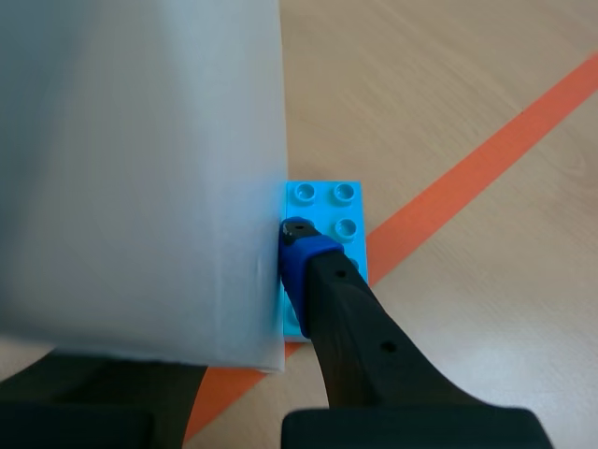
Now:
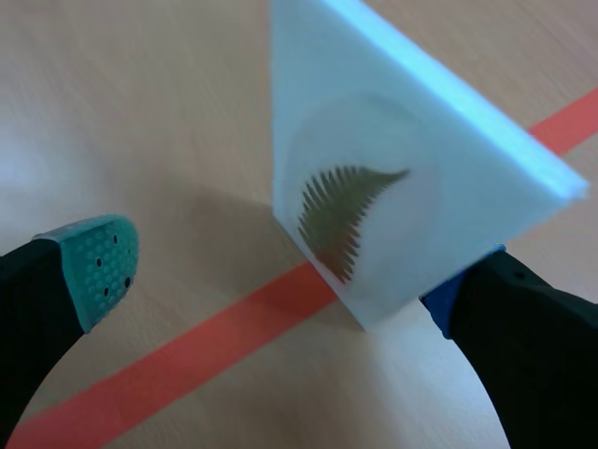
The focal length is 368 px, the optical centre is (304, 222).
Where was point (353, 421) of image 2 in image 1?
out of view
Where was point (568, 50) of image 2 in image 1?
[484, 91]
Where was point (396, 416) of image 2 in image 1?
out of view
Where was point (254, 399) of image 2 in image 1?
out of view
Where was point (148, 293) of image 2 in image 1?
hidden
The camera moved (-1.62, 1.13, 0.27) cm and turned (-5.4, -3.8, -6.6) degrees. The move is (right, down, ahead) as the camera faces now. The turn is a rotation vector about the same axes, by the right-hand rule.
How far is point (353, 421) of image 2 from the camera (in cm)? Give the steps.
In image 1: out of view, so can't triangulate
Estimated depth ≈ 14.0 cm
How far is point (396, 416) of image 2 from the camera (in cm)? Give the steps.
In image 1: out of view, so can't triangulate
Estimated depth ≈ 14.2 cm
